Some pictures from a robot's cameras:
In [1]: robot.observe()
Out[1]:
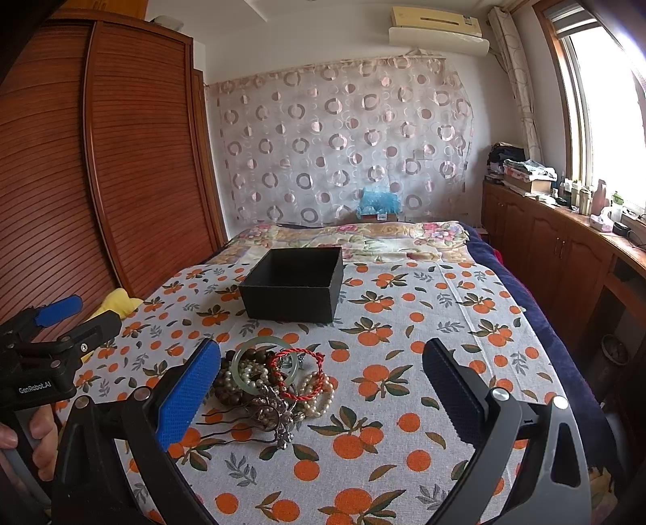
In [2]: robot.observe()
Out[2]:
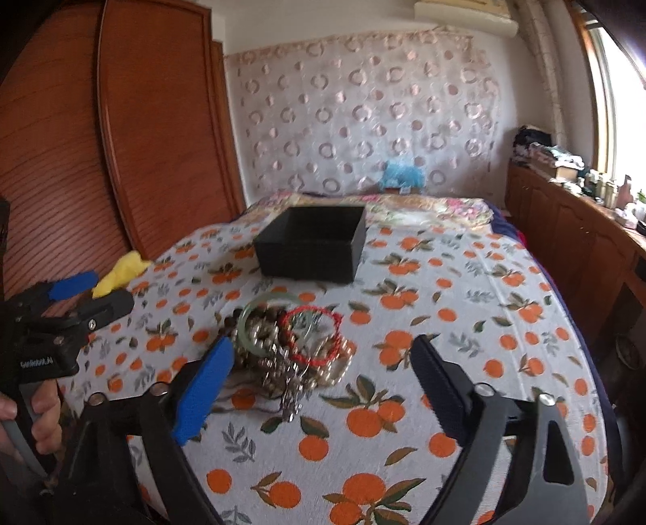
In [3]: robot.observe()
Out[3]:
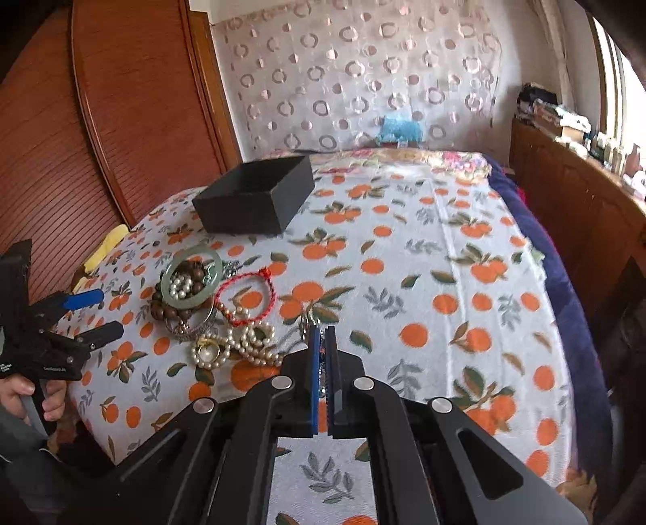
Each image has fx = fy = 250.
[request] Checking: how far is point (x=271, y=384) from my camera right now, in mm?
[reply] 79
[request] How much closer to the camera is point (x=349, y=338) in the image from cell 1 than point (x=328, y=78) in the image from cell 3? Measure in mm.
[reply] 1256
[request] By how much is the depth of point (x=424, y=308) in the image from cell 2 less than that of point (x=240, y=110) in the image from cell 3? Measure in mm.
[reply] 1637
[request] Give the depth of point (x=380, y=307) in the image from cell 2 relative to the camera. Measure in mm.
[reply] 261
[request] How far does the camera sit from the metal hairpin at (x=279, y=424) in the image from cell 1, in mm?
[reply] 190
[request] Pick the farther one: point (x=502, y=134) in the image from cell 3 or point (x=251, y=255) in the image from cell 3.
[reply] point (x=502, y=134) in the image from cell 3
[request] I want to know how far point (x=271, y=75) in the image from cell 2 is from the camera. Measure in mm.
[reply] 1647
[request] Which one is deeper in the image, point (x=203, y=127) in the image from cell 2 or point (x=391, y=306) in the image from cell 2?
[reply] point (x=203, y=127) in the image from cell 2
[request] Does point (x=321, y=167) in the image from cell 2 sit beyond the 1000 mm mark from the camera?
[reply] Yes.
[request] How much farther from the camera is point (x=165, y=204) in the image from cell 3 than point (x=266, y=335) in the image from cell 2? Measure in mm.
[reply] 262
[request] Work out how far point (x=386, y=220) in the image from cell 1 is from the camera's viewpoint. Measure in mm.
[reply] 1893
